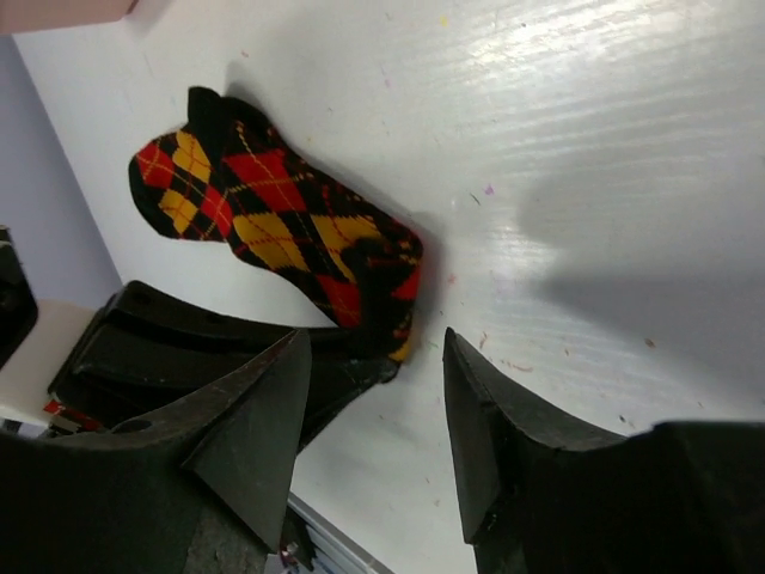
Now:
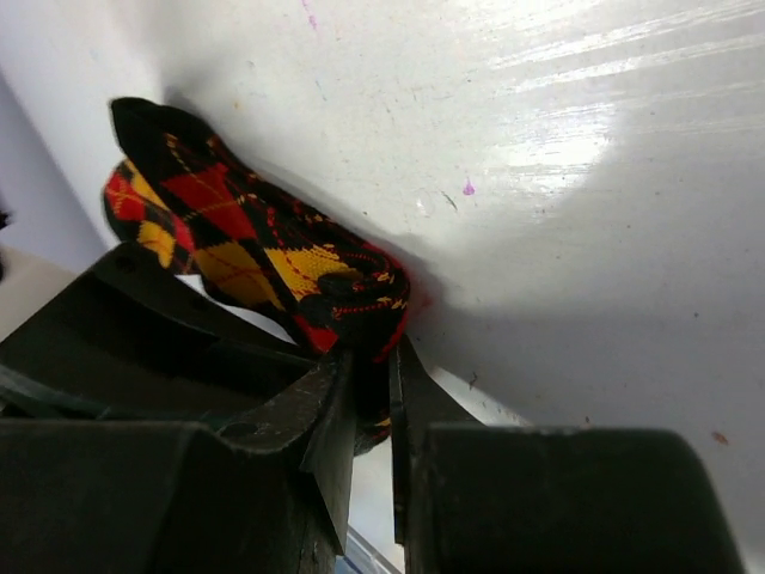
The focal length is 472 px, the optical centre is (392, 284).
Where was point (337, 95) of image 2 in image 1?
[399, 130]
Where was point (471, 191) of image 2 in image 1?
[491, 192]
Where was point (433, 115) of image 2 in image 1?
[468, 142]
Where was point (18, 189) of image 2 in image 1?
[40, 218]
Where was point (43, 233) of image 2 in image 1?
[57, 260]
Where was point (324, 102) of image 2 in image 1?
[387, 135]
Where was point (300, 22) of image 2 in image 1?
[377, 82]
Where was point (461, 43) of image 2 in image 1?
[491, 99]
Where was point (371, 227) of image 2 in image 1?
[412, 225]
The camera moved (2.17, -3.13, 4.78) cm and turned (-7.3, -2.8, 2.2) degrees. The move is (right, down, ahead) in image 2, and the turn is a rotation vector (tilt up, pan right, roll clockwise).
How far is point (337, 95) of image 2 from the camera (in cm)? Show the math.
Same point in image 1: (399, 130)
Lens distortion: small
Without the rotation = (399, 130) rotated by (7.3, 2.8, -2.2) degrees = (416, 59)
Disparity in x = 416 - 337 = 79 px
Pixels from centre = 416 - 392 = 24 px
Depth = (focal length * move right - pixels from centre * move ahead) / disparity = (472 * 2.17 - 24 * 4.78) / 79 = (1024.24 - 114.72) / 79 = 909.52 / 79 = 11.5 cm
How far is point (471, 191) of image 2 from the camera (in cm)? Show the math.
Same point in image 1: (491, 192)
Lens distortion: small
Without the rotation = (491, 192) rotated by (7.3, 2.8, -2.2) degrees = (514, 122)
Disparity in y = 122 - 191 = -69 px
Pixels from centre = 122 - 284 = -162 px
Depth = (focal length * move down - pixels from centre * move ahead) / disparity = (472 * (-3.13) - (-162) * 4.78) / (-69) = (-1477.36 - (-774.36)) / (-69) = -703 / (-69) = 10.2 cm
